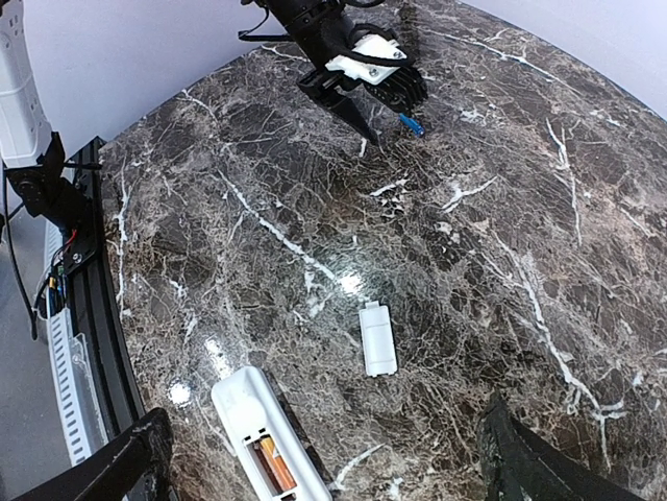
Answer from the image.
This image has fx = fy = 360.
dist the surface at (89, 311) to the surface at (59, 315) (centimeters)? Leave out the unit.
5.8
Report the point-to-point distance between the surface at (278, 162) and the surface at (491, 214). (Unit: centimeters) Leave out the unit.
23.8
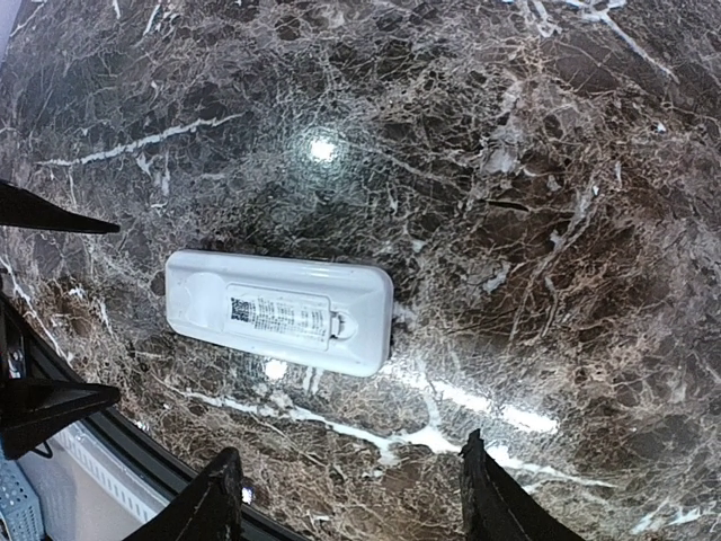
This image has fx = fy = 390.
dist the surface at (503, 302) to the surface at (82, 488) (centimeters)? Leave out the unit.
48.4
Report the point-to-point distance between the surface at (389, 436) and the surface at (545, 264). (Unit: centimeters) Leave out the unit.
11.2
